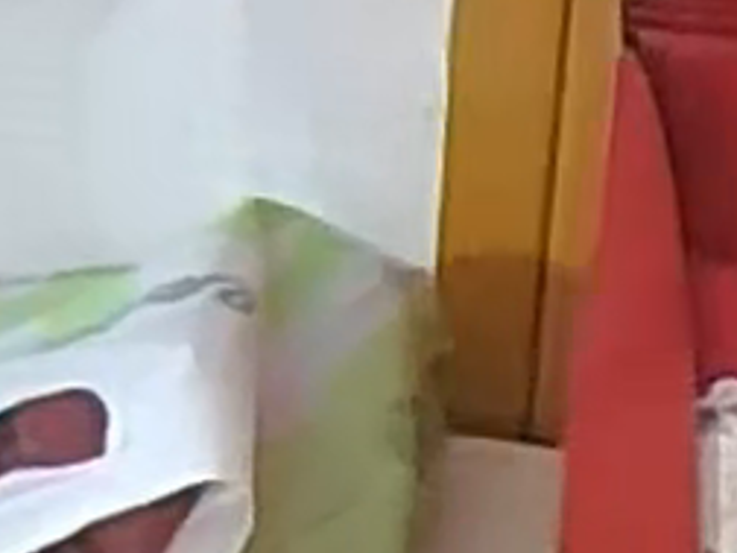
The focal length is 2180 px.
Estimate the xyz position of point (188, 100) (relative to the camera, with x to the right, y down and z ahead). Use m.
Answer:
(-0.065, -0.064, 0.817)

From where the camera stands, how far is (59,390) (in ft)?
1.977

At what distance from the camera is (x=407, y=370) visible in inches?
28.19

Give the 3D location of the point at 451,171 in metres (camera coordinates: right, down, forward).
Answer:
(0.030, -0.038, 0.792)

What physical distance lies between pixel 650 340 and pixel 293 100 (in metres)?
0.296

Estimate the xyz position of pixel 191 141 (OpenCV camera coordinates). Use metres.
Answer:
(-0.064, -0.049, 0.819)

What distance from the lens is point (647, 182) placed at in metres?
0.519

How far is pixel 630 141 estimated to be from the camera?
517 mm

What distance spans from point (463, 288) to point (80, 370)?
8.51 inches

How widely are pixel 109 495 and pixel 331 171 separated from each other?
28.0 cm

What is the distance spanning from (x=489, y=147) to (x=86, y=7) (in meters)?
0.159

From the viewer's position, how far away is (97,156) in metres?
0.830

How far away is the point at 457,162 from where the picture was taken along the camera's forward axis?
78.9 cm

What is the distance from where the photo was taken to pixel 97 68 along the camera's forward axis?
0.825 m

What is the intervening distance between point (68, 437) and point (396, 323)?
165mm

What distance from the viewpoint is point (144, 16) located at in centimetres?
81.6

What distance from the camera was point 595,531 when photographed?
1.869 ft
